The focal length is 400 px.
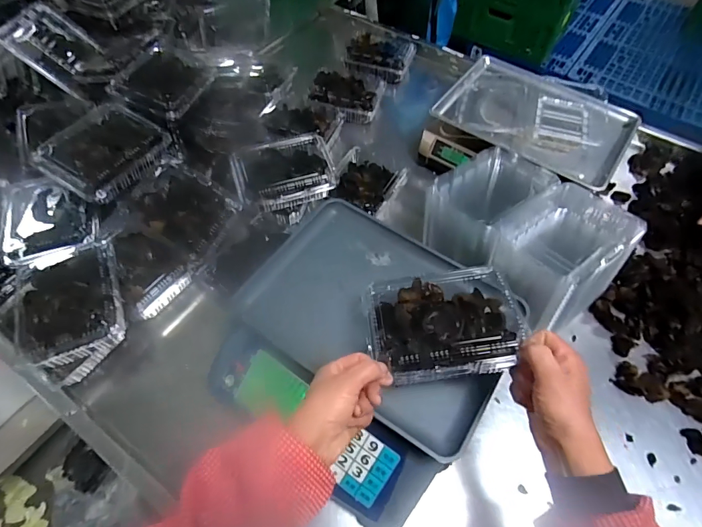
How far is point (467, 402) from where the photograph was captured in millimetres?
468

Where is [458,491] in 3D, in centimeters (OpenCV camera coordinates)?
(16.4, 34.9, 61.6)

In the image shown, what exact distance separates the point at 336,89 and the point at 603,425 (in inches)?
31.84

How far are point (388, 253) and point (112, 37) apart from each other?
0.752 metres

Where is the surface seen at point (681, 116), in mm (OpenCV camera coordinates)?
(1530, -679, 1864)

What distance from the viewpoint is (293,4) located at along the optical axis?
44.08 inches

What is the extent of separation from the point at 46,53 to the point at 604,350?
1.090 m

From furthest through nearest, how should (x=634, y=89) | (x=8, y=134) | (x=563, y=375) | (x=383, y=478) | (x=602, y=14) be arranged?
1. (x=602, y=14)
2. (x=634, y=89)
3. (x=8, y=134)
4. (x=383, y=478)
5. (x=563, y=375)

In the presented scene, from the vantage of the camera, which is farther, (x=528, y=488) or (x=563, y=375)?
(x=528, y=488)

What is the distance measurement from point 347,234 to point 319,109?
0.418 metres

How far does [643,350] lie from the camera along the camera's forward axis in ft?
2.074

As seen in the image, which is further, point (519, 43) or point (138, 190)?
point (519, 43)

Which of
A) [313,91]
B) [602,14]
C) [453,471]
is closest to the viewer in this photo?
[453,471]

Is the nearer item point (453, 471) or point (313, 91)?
point (453, 471)

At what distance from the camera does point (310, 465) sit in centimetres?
34.1

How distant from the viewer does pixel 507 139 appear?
0.727 m

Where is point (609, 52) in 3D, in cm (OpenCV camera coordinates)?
(132.0, -107.7, 205.7)

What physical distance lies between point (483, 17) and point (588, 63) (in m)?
0.573

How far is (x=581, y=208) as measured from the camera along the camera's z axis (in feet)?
1.991

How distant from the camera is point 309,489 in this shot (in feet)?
1.101

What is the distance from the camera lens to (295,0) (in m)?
1.134

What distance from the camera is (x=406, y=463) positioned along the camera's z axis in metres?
0.471

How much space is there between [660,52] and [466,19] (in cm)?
98.0
